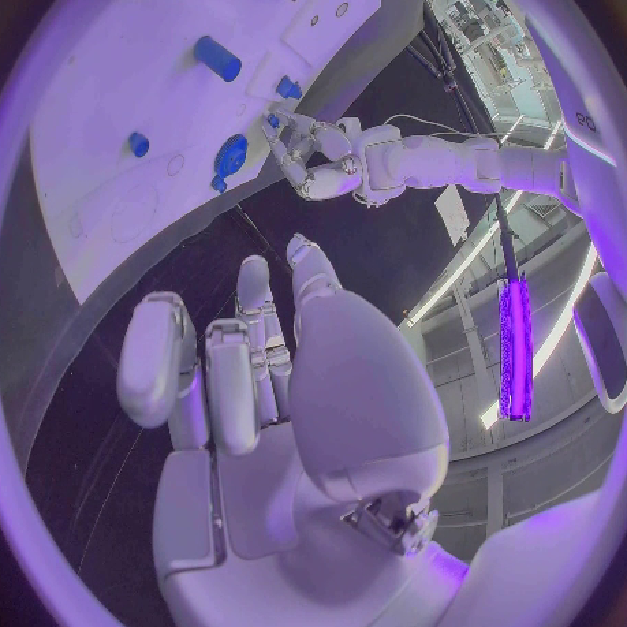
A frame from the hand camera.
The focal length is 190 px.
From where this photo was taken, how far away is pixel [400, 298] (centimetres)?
It's 117.2 centimetres away.
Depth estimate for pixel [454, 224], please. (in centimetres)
I'd say 98.9 centimetres.
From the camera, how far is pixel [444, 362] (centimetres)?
241.5 centimetres or so.
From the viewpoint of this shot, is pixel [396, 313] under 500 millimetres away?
no
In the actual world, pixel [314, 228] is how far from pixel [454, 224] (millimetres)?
I get 946 millimetres.
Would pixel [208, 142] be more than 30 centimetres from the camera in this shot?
no
